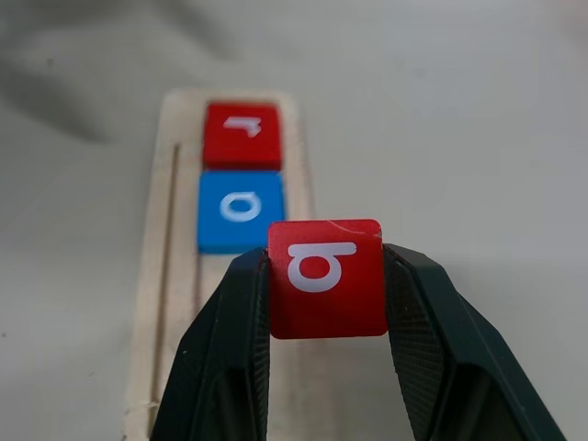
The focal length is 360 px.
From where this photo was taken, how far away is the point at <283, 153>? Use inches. The camera is 6.2 in from the point at <283, 153>.
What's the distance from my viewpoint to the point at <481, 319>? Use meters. Roughly 0.066 m.
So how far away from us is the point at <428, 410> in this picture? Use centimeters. 6.6 cm or so.
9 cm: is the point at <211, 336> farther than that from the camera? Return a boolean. False
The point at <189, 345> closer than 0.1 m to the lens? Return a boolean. True
